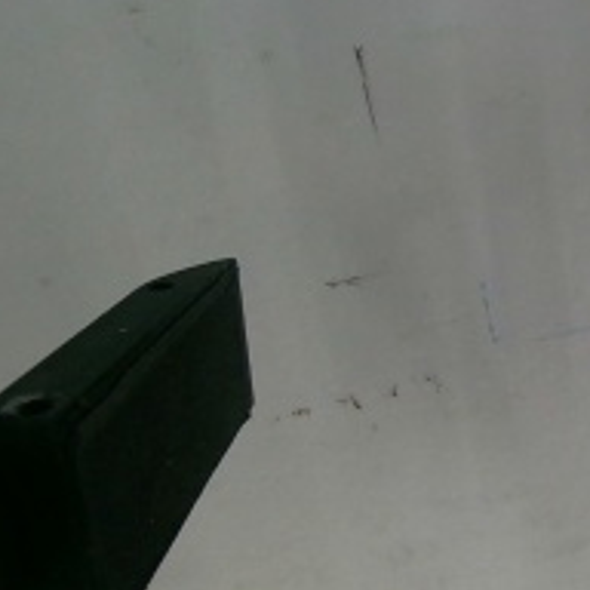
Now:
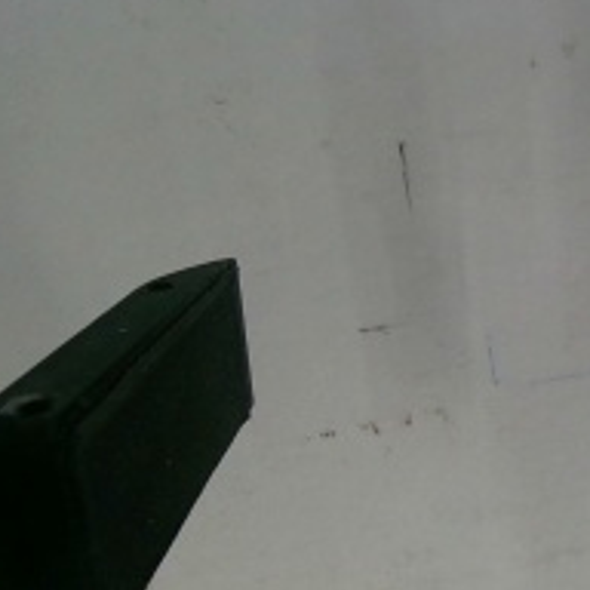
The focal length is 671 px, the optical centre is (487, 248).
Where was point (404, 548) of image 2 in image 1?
[401, 543]
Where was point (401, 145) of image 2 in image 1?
[358, 52]
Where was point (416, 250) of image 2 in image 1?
[387, 182]
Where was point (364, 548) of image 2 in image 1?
[354, 545]
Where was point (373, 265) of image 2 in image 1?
[336, 204]
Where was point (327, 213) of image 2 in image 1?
[276, 142]
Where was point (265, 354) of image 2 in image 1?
hidden
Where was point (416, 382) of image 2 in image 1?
[400, 344]
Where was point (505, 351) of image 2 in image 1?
[503, 302]
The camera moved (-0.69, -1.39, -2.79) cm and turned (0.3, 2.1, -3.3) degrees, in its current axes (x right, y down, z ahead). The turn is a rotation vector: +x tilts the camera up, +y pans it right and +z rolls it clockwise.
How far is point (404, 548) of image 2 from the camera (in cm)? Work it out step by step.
Match in image 1: (401, 543)
Lens distortion: small
Without the rotation = (401, 543) rotated by (-0.3, -2.1, 3.3) degrees = (359, 543)
Parallax in x = 359 - 404 = -45 px
Pixels from centre = 359 - 487 = -128 px
Depth = (focal length · move right - pixels from centre · move ahead) / parallax = (671 · (-0.69) - (-128) · (-2.79)) / (-45) = (-462.99 - 357.12) / (-45) = -820.11 / (-45) = 18.2 cm
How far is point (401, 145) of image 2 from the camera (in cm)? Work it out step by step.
Match in image 1: (358, 52)
Lens distortion: small
Without the rotation = (358, 52) rotated by (-0.3, -2.1, 3.3) degrees = (344, 47)
Parallax in y = 47 - 145 = -98 px
Pixels from centre = 47 - 248 = -201 px
Depth = (focal length · move down - pixels from centre · move ahead) / parallax = (671 · (-1.39) - (-201) · (-2.79)) / (-98) = (-932.69 - 560.79) / (-98) = -1493.48 / (-98) = 15.2 cm
